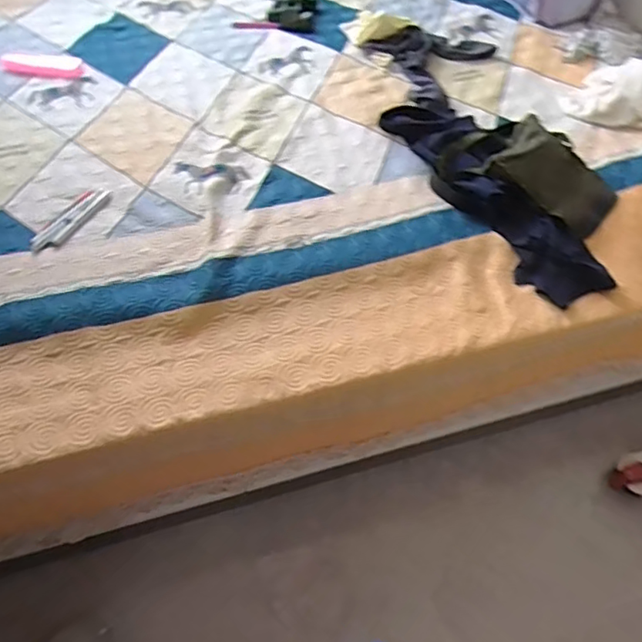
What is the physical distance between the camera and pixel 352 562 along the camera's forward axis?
1253mm

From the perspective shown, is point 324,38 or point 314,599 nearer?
point 314,599

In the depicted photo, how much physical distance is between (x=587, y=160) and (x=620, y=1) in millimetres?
744

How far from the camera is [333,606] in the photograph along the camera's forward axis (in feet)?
3.94

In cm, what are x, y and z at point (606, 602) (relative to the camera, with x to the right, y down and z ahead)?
(57.9, 56.9, 117.6)

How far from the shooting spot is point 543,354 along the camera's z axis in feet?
3.59

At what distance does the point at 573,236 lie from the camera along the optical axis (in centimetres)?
116.6

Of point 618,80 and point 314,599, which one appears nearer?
point 314,599

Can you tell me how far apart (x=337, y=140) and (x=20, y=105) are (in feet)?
2.35

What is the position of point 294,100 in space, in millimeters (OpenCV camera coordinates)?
(-65, -532, 1372)

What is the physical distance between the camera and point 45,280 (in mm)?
1032

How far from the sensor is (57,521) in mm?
1019

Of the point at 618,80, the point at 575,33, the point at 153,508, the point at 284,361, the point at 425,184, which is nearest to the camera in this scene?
the point at 284,361

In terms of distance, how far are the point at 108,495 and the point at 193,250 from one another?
0.47 metres

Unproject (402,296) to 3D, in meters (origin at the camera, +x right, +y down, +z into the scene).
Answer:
(0.155, -0.047, 1.090)

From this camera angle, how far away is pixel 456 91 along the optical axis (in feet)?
4.83

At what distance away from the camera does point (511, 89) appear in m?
1.47

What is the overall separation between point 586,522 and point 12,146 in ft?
4.79

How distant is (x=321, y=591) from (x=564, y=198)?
96.9 centimetres

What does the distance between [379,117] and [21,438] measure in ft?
3.34

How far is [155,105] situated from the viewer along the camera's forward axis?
134.4cm

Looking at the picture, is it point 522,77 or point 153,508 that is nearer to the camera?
point 153,508

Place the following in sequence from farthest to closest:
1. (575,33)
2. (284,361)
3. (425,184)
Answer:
(575,33), (425,184), (284,361)
